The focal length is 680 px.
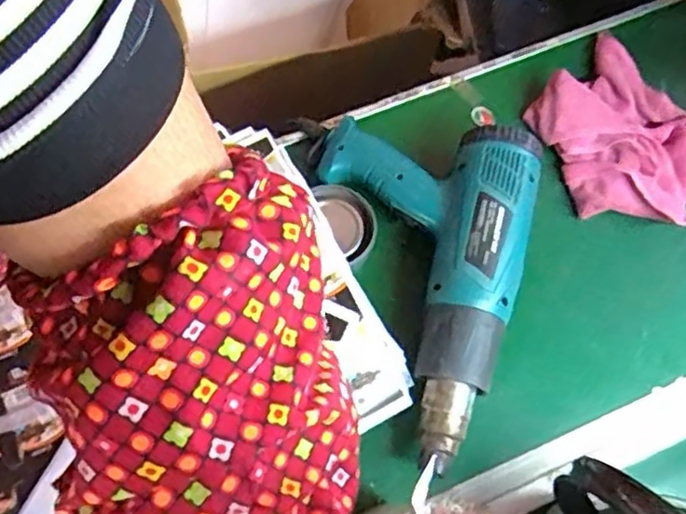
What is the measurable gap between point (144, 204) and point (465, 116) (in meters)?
0.503

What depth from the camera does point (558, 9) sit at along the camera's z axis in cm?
88.5

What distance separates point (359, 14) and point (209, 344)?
1136mm

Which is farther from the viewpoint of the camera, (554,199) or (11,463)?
(554,199)

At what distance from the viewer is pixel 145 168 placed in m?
0.206

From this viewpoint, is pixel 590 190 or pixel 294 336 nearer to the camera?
pixel 294 336

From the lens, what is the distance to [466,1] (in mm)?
1029

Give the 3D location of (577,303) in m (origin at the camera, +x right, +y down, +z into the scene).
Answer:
(0.217, 0.043, 0.632)

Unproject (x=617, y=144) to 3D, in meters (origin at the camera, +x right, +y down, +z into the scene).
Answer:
(0.244, -0.100, 0.608)

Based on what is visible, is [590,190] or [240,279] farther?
[590,190]

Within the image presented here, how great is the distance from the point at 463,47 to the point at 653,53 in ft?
1.430

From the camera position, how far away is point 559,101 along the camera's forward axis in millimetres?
616

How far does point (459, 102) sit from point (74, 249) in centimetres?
51.5

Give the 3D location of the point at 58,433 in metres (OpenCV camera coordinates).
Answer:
(-0.215, 0.133, 0.504)

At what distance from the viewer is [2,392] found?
509 mm

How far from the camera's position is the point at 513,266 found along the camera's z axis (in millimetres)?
533

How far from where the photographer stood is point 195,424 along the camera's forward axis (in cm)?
21.1

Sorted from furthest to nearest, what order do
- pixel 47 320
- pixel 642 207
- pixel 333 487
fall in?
1. pixel 642 207
2. pixel 333 487
3. pixel 47 320

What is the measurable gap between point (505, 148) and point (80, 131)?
15.24 inches

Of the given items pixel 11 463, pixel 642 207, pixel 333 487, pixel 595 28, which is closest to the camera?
pixel 333 487

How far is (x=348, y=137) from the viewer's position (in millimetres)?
605

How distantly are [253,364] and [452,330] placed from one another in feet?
0.989

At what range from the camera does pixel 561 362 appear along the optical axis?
0.616 meters
